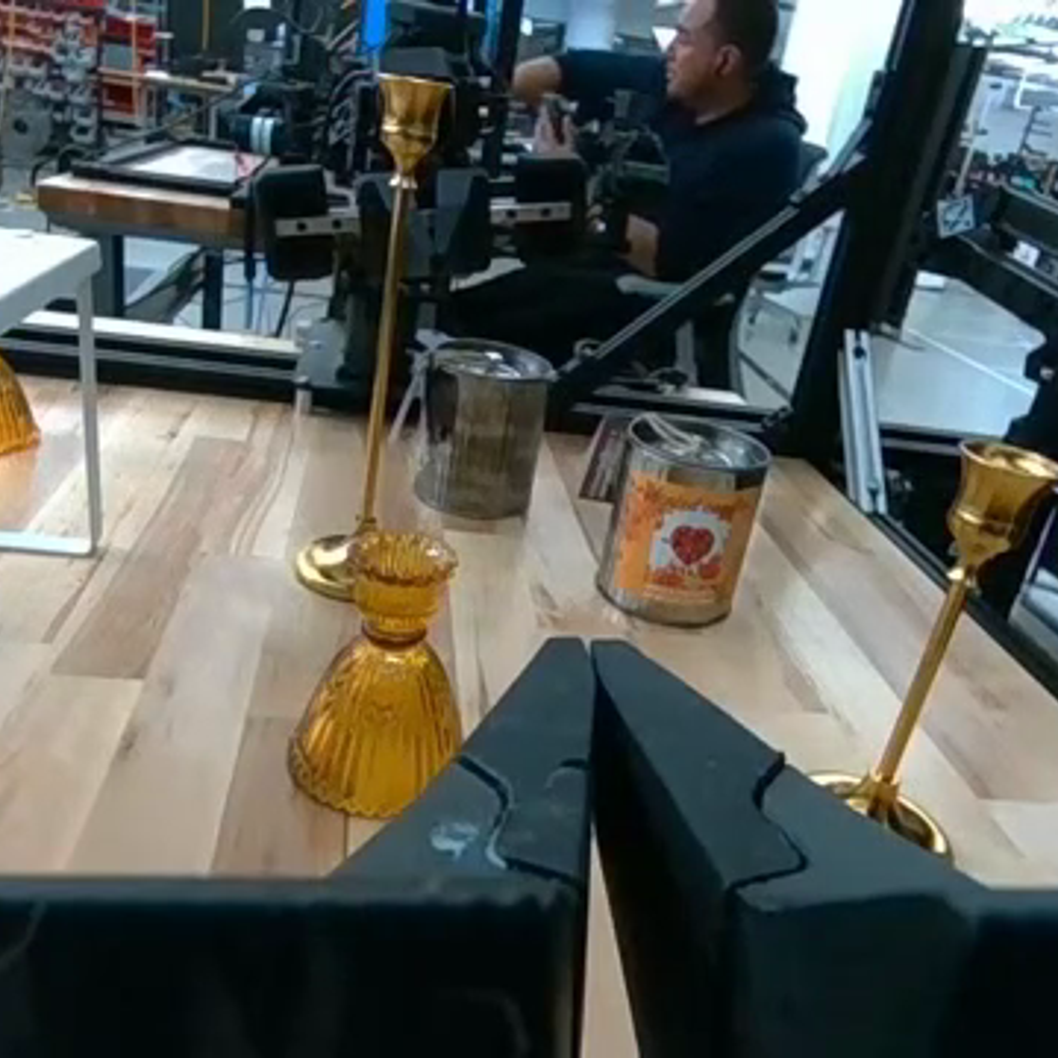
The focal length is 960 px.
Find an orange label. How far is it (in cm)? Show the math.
Position in the image: (683, 524)
Edges: (620, 532), (745, 549)
Apparent span = sqrt((745 - 620)**2 + (549 - 532)**2) = 126 px
True span ~ 6.6 cm
Distance = focal length * true span / apparent span = 960 * 6.6 / 126 = 50.3 cm
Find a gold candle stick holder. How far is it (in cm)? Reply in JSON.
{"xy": [1009, 474], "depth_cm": 29.9}
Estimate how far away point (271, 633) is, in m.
0.45
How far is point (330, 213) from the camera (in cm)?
53.2
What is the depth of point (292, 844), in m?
0.33
